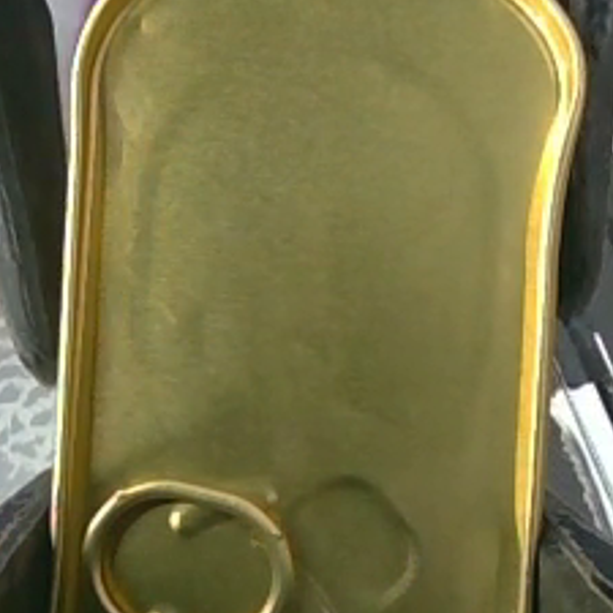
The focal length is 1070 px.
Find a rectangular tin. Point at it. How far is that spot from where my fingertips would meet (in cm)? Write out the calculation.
Where the fingertips would meet: at (283, 499), depth ≈ 14.9 cm
Rectangular tin: at (325, 123), depth ≈ 11.6 cm
Forward = object depth − fingertip depth = 11.6 − 14.9 = -3.3 cm
Right of the fingertips ≈ 0.5 cm
Down from the fingertips ≈ -4.5 cm
Straight-line distance = √(forward² + right² + down²) = √((-3.3)² + 0.5² + (-4.5)²) = 5.6 cm
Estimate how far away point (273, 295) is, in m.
0.12
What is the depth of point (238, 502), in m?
0.12
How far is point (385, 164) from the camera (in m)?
0.12
